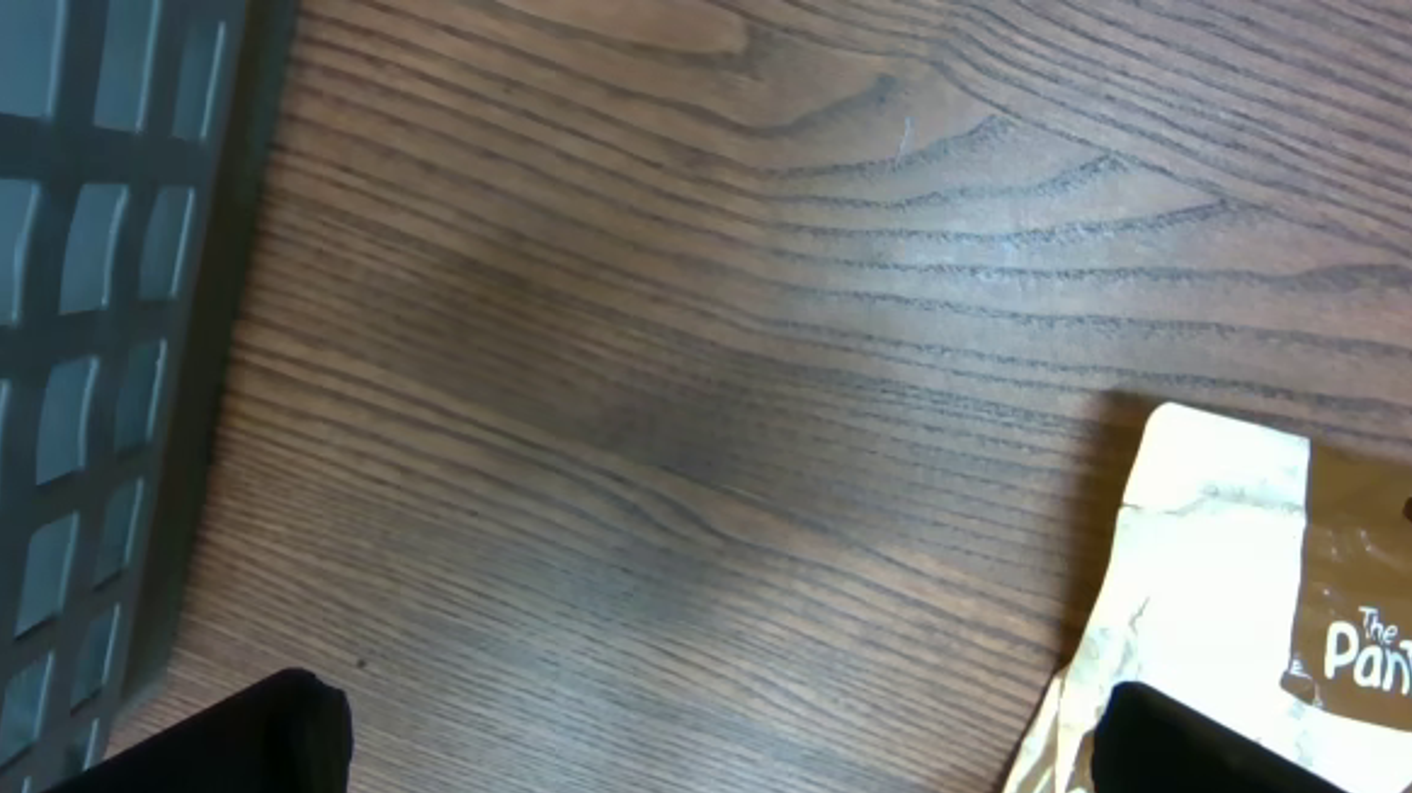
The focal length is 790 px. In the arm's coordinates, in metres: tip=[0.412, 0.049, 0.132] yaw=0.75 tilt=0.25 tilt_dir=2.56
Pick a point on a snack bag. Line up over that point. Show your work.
Snack bag: at (1289, 607)
Going straight down, the gripper lands at: (739, 452)
Error right in the image ≈ 0.151 m
Error up in the image ≈ -0.035 m
Image right, in the arm's axes = (cos(yaw), sin(yaw)) = (cos(0.75), sin(0.75)) = (0.732, 0.682)
Image up, in the arm's axes = (-sin(yaw), cos(yaw)) = (-0.682, 0.732)
Move = error right · image right + error up · image up = 0.151 · (0.732, 0.682) + (-0.035) · (-0.682, 0.732) = (0.134, 0.077) m
Target = tip + move = (0.412, 0.049) + (0.134, 0.077) = (0.546, 0.126) m
Distance to move = √(0.134² + 0.077²) = 0.155 m
Lined up already (within 0.02 m)? 0.155 ≥ 0.02, so no
